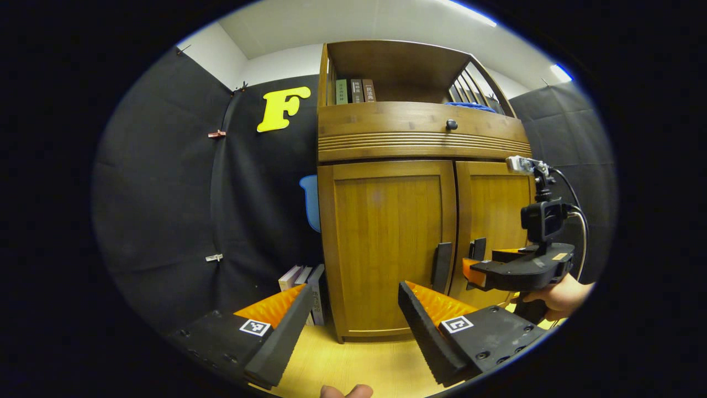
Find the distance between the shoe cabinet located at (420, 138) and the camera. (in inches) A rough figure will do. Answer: 13in
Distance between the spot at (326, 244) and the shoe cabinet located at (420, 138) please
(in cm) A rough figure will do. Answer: 31cm
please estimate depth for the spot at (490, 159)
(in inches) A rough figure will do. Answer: 12in
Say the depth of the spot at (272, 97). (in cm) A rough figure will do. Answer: 79cm
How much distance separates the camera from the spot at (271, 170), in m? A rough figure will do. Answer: 0.79m
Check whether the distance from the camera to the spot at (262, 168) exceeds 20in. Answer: Yes
